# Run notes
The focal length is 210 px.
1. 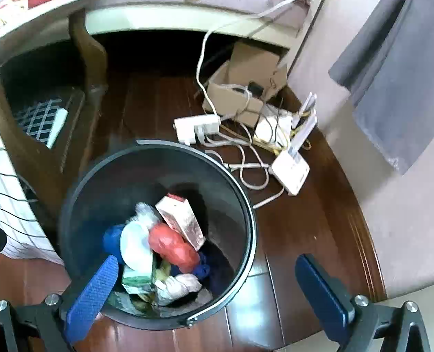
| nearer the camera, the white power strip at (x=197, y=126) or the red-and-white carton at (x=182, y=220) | red-and-white carton |
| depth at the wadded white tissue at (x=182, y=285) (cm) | 31.3 |
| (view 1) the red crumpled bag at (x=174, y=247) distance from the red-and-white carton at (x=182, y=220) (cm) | 5.2 |
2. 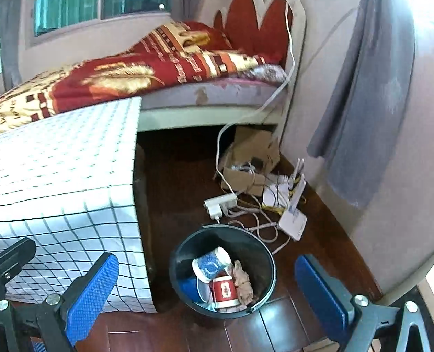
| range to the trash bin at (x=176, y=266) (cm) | 43.5 |
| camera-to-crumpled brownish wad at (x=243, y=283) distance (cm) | 51.4 |
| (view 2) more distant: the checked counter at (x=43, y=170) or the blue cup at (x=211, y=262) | blue cup |
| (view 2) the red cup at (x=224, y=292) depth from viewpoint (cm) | 48.6 |
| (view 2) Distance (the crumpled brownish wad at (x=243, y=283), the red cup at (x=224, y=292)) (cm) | 6.3 |
